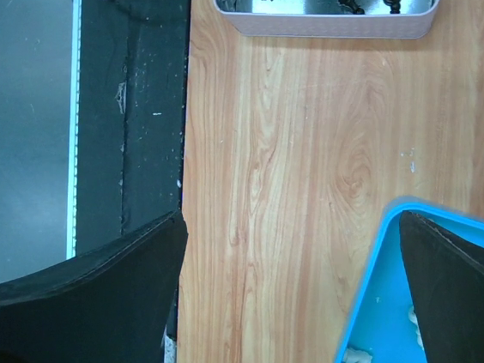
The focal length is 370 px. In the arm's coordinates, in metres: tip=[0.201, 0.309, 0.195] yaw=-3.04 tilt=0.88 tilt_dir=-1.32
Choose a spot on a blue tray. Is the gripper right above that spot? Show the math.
Blue tray: pixel (380, 329)
Spot straight below the gripper: (325, 194)
Gap right in the picture: about 0.048 m
Gap up in the picture: about -0.117 m
Picture right, in the arm's axes = (cos(yaw), sin(yaw)) = (cos(-3.04), sin(-3.04)) = (-0.995, -0.101)
Picture up, in the arm's axes = (-sin(yaw), cos(yaw)) = (0.101, -0.995)
Move = gap right * picture right + gap up * picture up = 0.048 * (-0.995, -0.101) + (-0.117) * (0.101, -0.995) = (-0.060, 0.112) m
Goal = tip + move = (0.201, 0.309) + (-0.060, 0.112) = (0.141, 0.421) m
Distance to move = sqrt((-0.060)^2 + 0.112^2) = 0.127 m
Lined up (within 0.02 m)? 0.127 >= 0.02, so no
